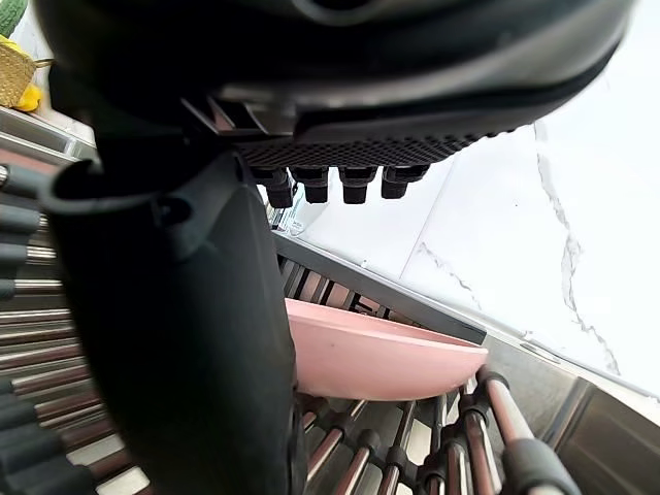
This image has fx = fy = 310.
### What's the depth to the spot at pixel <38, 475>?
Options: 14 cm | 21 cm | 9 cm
9 cm

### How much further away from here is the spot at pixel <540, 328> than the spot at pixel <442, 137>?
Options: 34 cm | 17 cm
34 cm

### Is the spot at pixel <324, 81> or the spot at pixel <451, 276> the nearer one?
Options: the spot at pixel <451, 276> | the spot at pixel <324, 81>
the spot at pixel <324, 81>

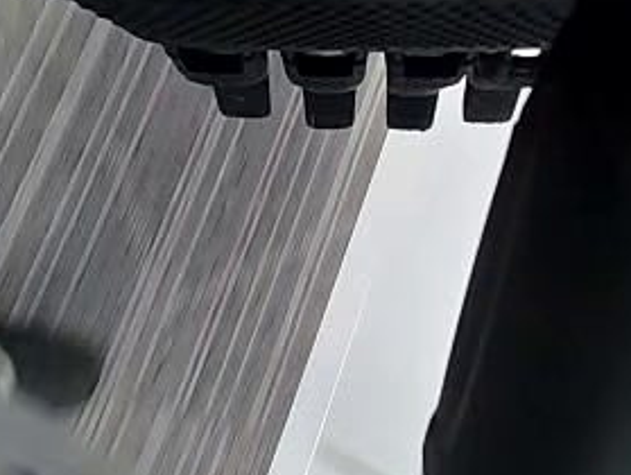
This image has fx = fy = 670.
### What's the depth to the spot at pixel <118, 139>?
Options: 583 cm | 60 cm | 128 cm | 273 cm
60 cm

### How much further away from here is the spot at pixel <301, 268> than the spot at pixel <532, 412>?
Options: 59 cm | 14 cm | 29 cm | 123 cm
59 cm

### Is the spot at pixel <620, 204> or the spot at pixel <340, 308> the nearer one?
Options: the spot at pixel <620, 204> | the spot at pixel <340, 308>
the spot at pixel <620, 204>

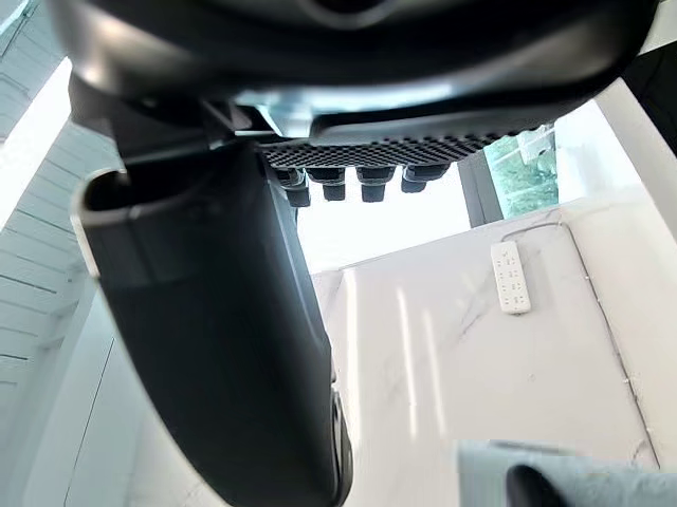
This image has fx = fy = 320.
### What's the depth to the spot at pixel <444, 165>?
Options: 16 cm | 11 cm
11 cm

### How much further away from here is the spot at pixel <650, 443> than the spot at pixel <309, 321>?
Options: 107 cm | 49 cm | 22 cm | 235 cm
49 cm

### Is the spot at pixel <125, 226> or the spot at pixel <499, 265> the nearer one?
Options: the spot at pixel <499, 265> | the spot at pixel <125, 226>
the spot at pixel <125, 226>

